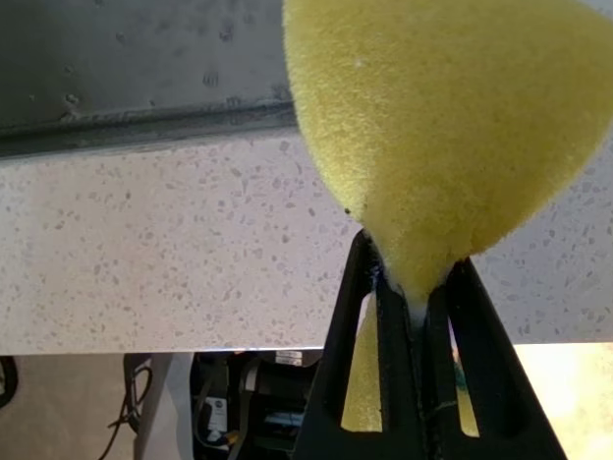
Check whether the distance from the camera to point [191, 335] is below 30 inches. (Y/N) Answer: Y.
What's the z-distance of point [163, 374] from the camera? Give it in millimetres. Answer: About 1150 millimetres.
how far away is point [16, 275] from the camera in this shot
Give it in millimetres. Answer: About 348 millimetres.
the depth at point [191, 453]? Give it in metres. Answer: About 1.138 metres.
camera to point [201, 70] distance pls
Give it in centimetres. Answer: About 53.2 centimetres.
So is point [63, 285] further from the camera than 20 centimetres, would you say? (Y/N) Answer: Y.
